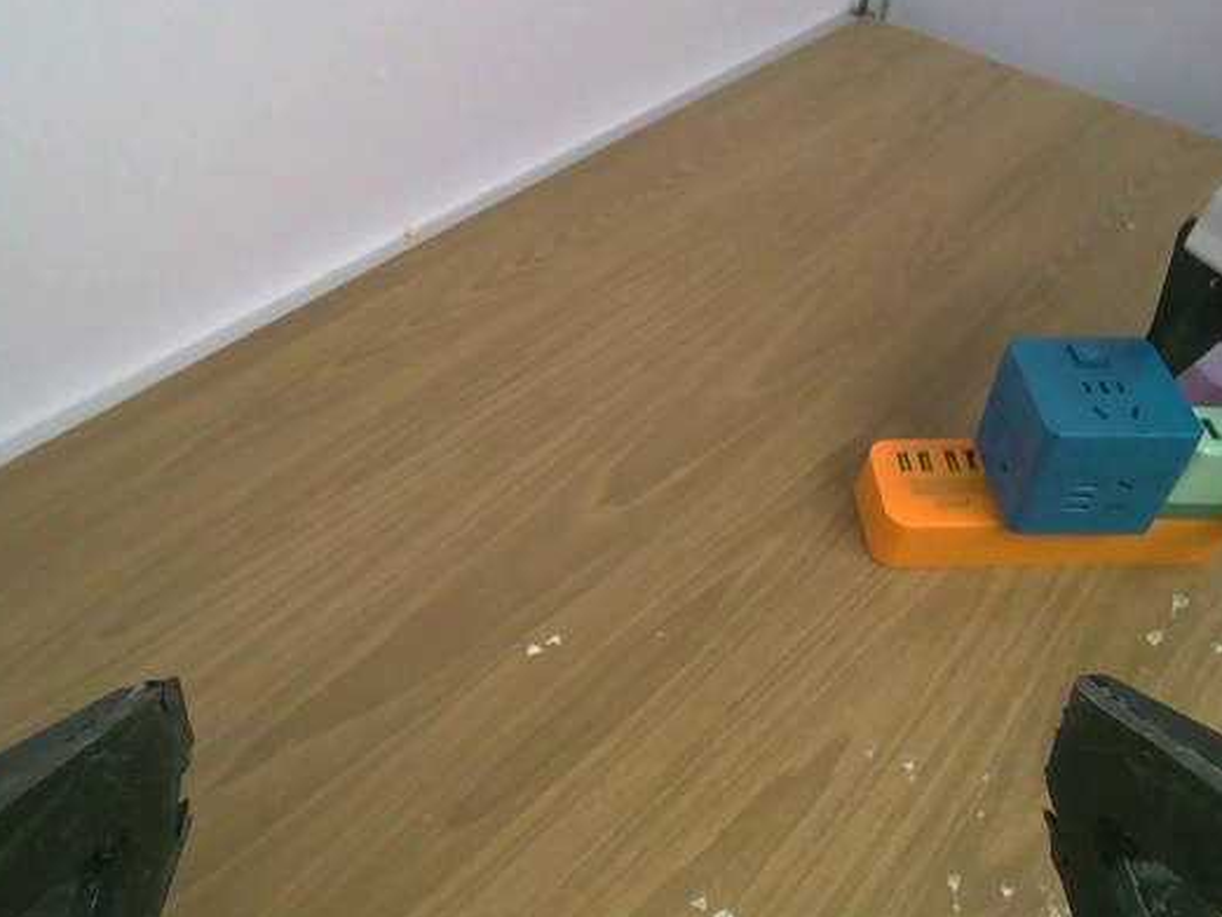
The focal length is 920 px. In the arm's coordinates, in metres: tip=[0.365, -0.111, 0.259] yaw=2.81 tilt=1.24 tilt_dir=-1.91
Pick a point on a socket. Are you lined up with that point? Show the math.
Socket: at (1087, 437)
Spot straight below the gripper: below the picture
Gap right in the picture ≈ 0.179 m
Gap up in the picture ≈ 0.191 m
Picture right, in the arm's axes = (cos(yaw), sin(yaw)) = (cos(2.81), sin(2.81)) = (-0.946, 0.326)
Picture up, in the arm's axes = (-sin(yaw), cos(yaw)) = (-0.326, -0.946)
Move = gap right * picture right + gap up * picture up = 0.179 * (-0.946, 0.326) + 0.191 * (-0.326, -0.946) = (-0.232, -0.122) m
Goal = tip + move = (0.365, -0.111) + (-0.232, -0.122) = (0.133, -0.233) m
Length of the move = sqrt((-0.232)^2 + (-0.122)^2) = 0.262 m
Lined up (within 0.02 m)? 0.262 >= 0.02, so no
